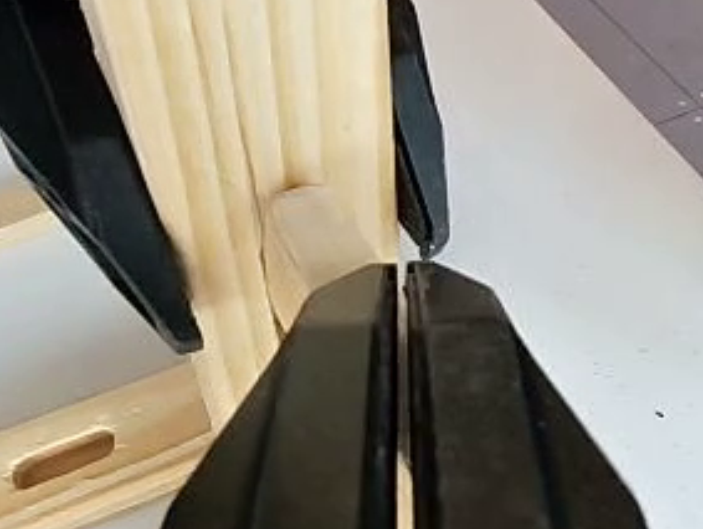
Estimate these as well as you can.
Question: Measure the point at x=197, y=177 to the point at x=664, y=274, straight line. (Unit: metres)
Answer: 0.206 metres

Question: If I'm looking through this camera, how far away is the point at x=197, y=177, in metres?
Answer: 0.118 metres

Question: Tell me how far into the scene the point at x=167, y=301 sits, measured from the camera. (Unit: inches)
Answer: 4.9 inches

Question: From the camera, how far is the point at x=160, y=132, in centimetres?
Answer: 11.3 centimetres

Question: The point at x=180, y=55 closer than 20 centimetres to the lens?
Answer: Yes

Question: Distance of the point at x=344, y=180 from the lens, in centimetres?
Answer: 12.2 centimetres

